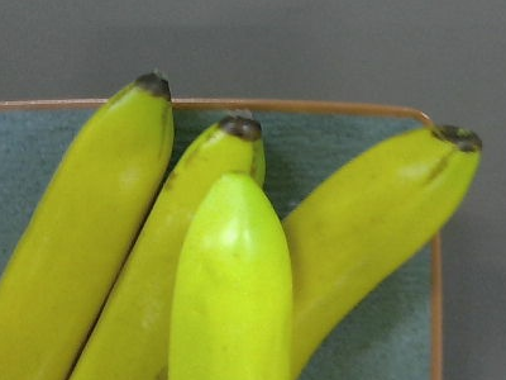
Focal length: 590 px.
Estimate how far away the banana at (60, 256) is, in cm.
21.4
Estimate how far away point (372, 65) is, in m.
0.291
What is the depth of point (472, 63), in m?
0.288
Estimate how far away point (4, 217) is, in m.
0.238
